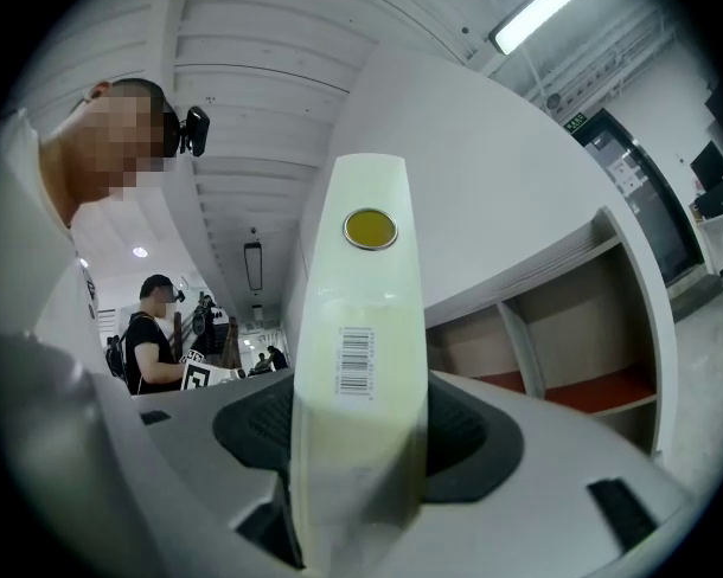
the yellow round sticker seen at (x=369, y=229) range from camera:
100 millimetres.
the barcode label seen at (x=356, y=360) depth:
79 millimetres.
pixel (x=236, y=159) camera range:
1186 millimetres.
